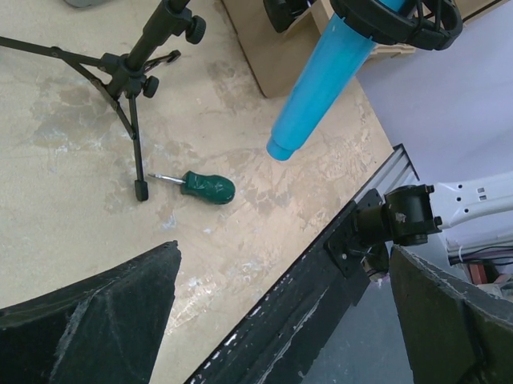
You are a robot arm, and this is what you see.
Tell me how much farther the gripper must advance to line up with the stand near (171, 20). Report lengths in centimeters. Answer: about 18.9 centimeters
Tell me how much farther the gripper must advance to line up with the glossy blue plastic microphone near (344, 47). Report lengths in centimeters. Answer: about 13.3 centimeters
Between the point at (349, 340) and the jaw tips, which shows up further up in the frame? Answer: the jaw tips
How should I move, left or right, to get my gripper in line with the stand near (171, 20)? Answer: left
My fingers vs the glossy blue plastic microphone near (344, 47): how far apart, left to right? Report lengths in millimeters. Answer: right 34 millimeters
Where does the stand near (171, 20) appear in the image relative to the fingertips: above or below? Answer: above
